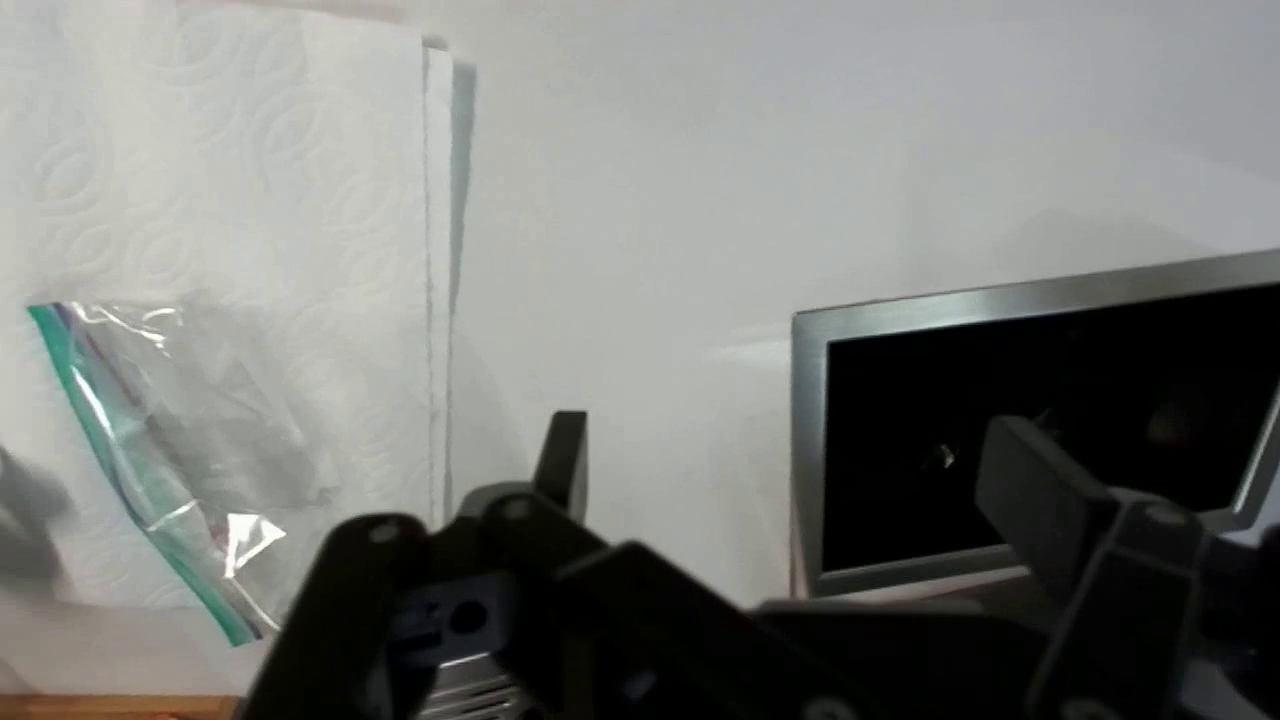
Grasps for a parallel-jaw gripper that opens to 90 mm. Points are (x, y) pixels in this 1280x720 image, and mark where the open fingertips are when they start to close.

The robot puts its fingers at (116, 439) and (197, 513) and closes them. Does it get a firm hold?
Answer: No

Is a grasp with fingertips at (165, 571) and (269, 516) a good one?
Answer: Yes

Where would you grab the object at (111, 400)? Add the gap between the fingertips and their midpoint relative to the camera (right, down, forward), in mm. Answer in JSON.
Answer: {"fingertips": [[113, 495], [203, 465]], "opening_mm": 44, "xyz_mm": [-217, 52, 327]}

